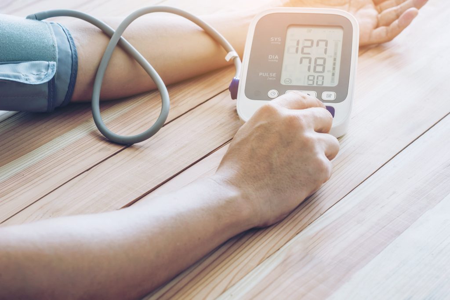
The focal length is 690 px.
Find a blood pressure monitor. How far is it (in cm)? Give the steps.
Location: (300, 60)
Edges: (243, 67), (357, 54)
Span in the image = √((357 − 243)² + (67 − 54)²) = 115 px
Actual span ≈ 11.3 cm
Depth = focal length × actual span / span in the image = 690 × 11.3 / 115 = 67.8 cm
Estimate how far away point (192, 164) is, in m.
0.626
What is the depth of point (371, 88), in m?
0.696
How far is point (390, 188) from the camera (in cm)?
58.5
